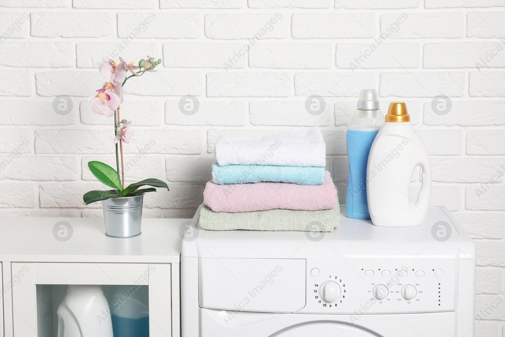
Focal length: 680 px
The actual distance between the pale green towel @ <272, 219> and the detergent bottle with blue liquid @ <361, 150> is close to 0.9 feet.
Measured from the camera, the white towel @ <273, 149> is 4.8 feet away.
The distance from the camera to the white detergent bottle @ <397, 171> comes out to 4.9 feet.
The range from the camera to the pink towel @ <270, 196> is 4.7 feet.
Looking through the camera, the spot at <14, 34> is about 5.7 feet away.
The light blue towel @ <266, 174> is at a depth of 4.8 feet.
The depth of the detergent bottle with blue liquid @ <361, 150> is 5.0 feet.
